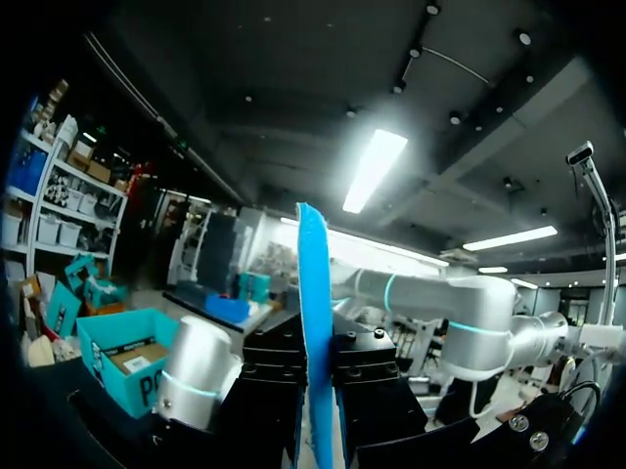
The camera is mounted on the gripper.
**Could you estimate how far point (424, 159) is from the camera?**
2.74 meters

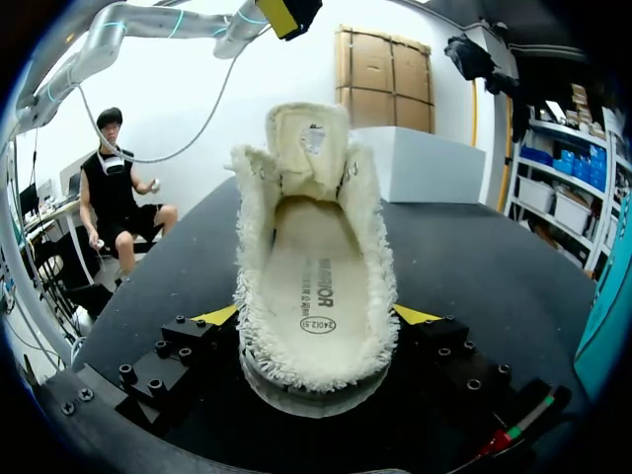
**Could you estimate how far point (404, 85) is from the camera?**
1.20 meters

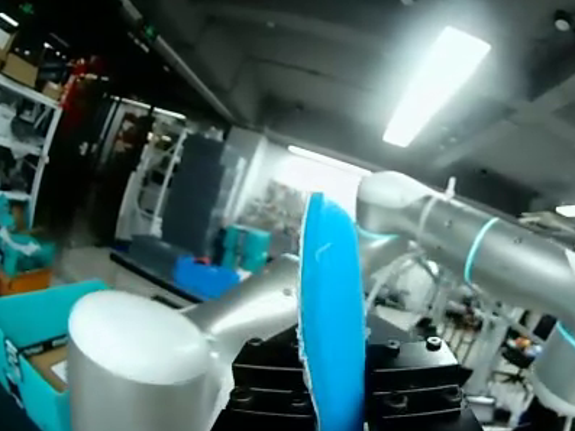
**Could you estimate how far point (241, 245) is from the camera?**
2.08 meters

